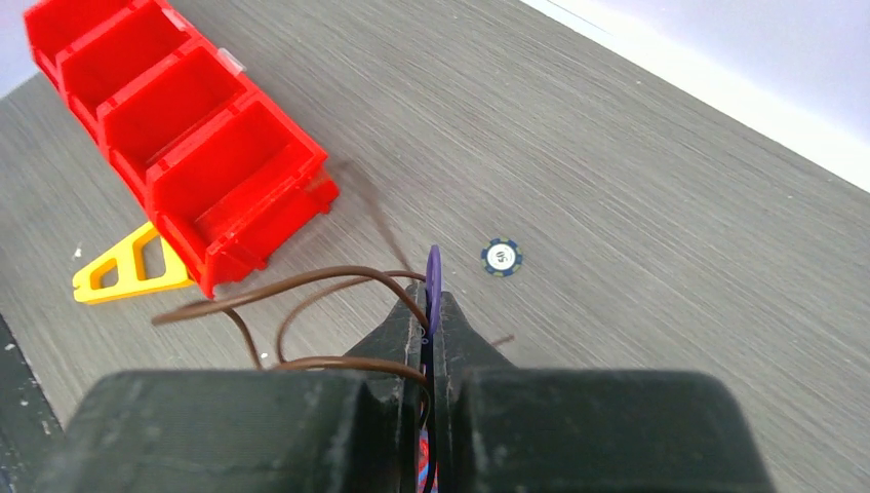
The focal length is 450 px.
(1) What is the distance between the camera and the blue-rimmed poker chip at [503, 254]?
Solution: 0.44 m
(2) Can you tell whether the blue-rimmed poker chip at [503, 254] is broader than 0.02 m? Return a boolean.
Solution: true
